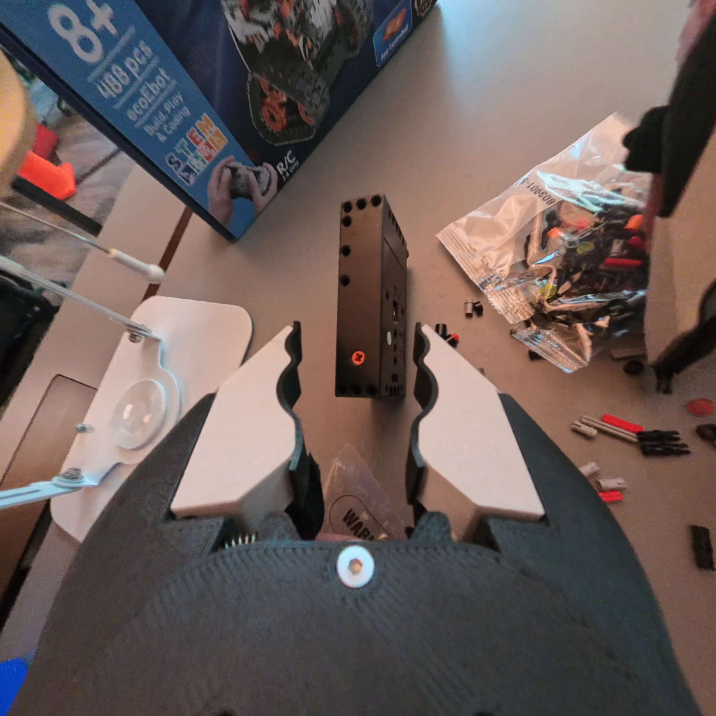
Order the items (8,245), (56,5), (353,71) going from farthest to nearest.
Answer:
(8,245) → (353,71) → (56,5)

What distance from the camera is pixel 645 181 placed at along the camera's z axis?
0.566 feet

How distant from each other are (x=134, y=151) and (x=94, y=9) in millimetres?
65

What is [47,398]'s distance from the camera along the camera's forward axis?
34.1 cm

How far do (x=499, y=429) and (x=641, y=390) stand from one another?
130 mm

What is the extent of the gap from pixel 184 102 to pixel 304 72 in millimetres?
106

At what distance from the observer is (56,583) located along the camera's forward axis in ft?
0.829

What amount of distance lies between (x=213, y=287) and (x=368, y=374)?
223mm

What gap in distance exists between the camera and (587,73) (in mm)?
217

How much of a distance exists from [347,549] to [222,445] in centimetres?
4.1

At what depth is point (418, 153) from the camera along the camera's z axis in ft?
0.828

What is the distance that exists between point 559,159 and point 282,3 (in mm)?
221

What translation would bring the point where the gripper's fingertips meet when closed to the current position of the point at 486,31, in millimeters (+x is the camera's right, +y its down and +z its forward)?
(114, -273, 114)

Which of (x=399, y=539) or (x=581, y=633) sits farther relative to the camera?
(x=399, y=539)

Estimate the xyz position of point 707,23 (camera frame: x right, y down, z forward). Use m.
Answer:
(0.103, -0.098, 0.088)

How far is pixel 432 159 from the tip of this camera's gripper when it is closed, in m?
0.184

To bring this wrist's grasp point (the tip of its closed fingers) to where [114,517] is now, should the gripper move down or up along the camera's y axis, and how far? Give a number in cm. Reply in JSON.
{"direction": "down", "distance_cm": 4.7}

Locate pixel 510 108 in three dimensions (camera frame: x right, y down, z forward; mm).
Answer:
(118, -193, 233)

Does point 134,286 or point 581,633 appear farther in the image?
point 134,286

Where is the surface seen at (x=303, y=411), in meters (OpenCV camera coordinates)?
(-0.040, 0.039, 0.219)

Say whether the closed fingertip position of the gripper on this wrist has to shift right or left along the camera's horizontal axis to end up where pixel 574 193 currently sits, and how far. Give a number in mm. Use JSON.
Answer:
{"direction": "right", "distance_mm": 130}

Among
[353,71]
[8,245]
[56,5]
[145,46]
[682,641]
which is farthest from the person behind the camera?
[8,245]

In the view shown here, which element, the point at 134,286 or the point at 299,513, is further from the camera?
the point at 134,286

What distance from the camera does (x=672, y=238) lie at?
109mm

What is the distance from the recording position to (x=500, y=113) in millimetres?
234

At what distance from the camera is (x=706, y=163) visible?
97 millimetres

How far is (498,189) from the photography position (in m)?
0.216
